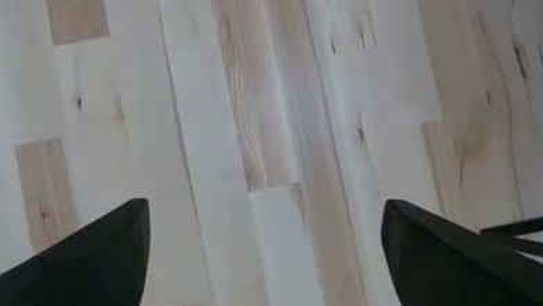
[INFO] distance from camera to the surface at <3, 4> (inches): 13.5
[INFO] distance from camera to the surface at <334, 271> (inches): 14.9
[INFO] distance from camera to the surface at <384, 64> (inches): 15.5
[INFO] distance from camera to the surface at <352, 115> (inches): 15.3
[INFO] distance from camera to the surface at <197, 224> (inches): 14.2
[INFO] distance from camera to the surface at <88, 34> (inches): 13.9
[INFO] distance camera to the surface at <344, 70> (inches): 15.3
